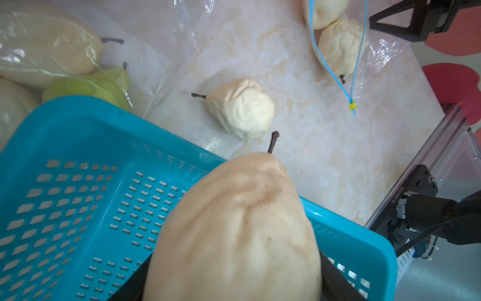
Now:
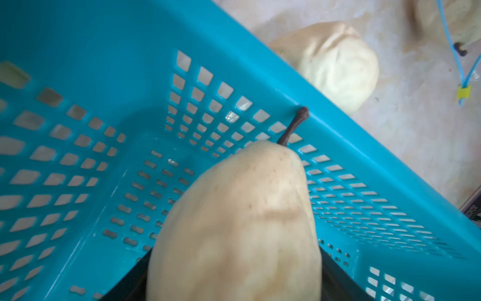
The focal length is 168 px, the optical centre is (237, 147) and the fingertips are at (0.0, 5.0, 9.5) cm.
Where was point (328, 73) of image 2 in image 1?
[239, 110]
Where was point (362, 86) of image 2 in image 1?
[262, 114]
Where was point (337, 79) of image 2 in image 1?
[245, 112]
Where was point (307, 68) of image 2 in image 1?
[227, 108]
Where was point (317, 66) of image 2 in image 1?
[232, 106]
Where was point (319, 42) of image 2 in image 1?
[232, 92]
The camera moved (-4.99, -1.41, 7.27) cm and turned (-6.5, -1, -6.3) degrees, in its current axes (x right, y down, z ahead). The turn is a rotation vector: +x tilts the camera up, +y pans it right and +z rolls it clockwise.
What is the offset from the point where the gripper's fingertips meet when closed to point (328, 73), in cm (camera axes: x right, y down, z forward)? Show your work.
In image 1: (239, 110)
Lens distortion: small
Without the rotation = (239, 110) rotated by (6.5, 1, 6.3) degrees = (247, 90)
Parallax in x = 247 − 328 = -81 px
Pixels from centre = 247 − 237 = 10 px
Depth = (focal length × move right − pixels from centre × move ahead) ÷ parallax = (168 × (-4.99) − 10 × 7.27) ÷ (-81) = (-838.32 − 72.7) ÷ (-81) = -911.02 ÷ (-81) = 11.2 cm
Right of the camera ≈ 6.1 cm
Down from the camera ≈ -4.6 cm
From the fingertips = (right, down, depth) − fingertips = (6.1, -4.6, 11.2) − (0.0, 5.0, 9.5) = (6.1, -9.6, 1.7) cm
Would the fingertips close on that exact spot? no
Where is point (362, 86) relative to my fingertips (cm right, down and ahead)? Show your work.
In image 1: (262, 114)
Lens distortion: small
Without the rotation = (262, 114) rotated by (6.5, 1, 6.3) degrees = (270, 97)
Parallax in x = 270 − 362 = -92 px
Pixels from centre = 270 − 237 = 33 px
Depth = (focal length × move right − pixels from centre × move ahead) ÷ parallax = (168 × (-4.99) − 33 × 7.27) ÷ (-92) = (-838.32 − 239.91) ÷ (-92) = -1078.23 ÷ (-92) = 11.7 cm
Right of the camera ≈ 8.7 cm
Down from the camera ≈ -4.0 cm
From the fingertips = (right, down, depth) − fingertips = (8.7, -4.0, 11.7) − (0.0, 5.0, 9.5) = (8.7, -9.0, 2.2) cm
Would the fingertips close on that exact spot? no
